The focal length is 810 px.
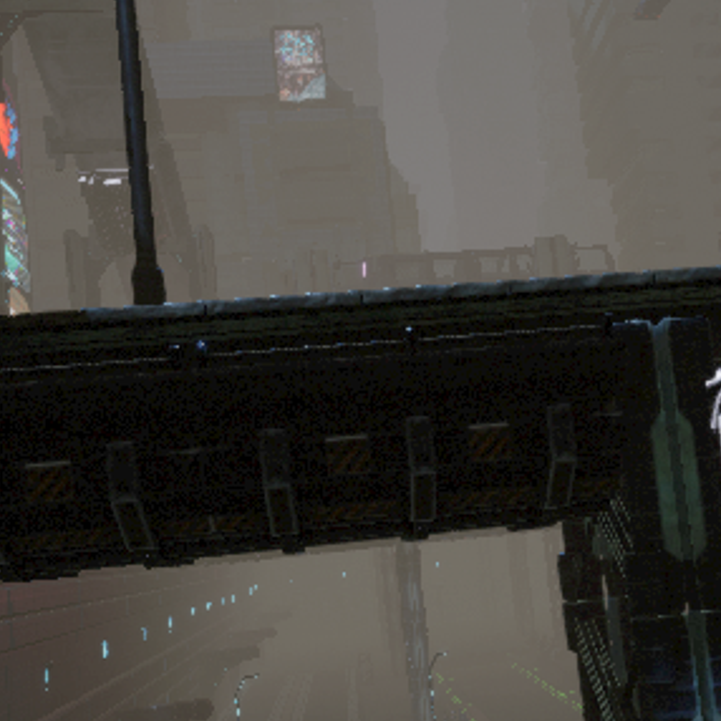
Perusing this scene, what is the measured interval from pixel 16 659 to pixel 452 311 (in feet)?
67.3

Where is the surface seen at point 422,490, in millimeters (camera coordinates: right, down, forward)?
(597, 1241, 7436)

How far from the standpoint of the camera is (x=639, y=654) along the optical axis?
7.48m

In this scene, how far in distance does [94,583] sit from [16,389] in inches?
982

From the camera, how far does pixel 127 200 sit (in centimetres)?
4647

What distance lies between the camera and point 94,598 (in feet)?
97.2

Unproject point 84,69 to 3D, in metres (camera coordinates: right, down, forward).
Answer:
(-12.92, -13.42, 42.72)

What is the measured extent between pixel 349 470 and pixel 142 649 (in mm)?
32470

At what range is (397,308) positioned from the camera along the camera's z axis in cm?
722

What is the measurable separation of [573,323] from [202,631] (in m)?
47.6

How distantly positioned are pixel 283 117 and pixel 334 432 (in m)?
69.8

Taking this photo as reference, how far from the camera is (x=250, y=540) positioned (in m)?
7.93

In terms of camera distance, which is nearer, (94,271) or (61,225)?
(94,271)

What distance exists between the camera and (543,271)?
5619cm

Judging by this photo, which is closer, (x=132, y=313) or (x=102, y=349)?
(x=132, y=313)

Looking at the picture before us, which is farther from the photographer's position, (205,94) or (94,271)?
(205,94)

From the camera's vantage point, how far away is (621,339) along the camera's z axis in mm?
7529

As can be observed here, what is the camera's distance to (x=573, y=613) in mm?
9961

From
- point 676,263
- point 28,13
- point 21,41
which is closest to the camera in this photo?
point 28,13

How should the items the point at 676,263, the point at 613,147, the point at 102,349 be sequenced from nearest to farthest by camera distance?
1. the point at 102,349
2. the point at 676,263
3. the point at 613,147

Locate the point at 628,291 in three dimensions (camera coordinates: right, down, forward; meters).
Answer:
(2.44, -0.59, 7.27)

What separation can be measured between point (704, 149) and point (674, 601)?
7617cm

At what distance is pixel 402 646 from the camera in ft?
195
